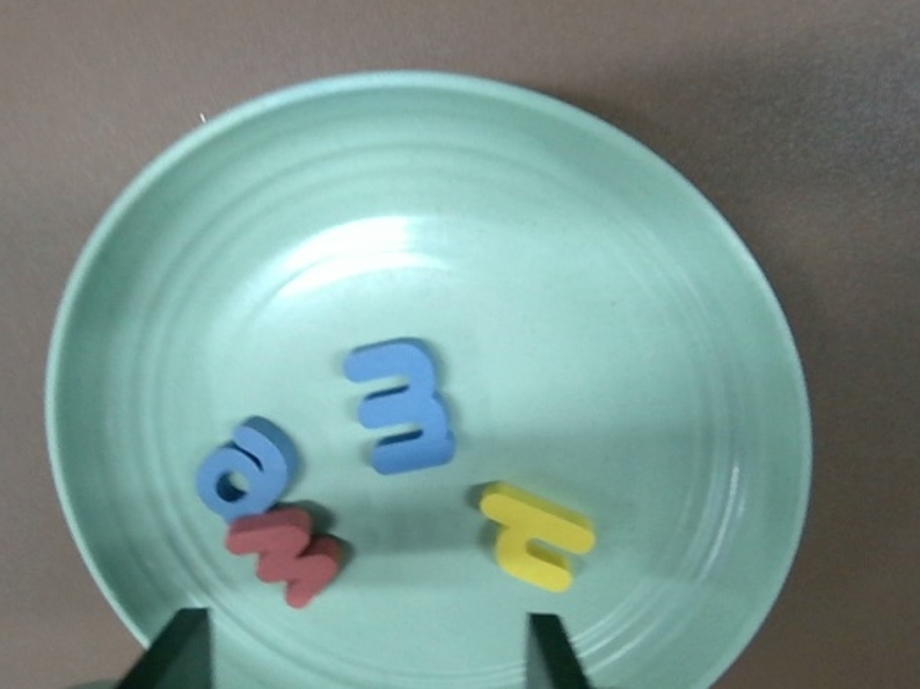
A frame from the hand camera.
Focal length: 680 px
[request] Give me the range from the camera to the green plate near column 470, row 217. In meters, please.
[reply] 0.174 meters
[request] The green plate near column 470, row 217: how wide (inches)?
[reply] 7.7 inches
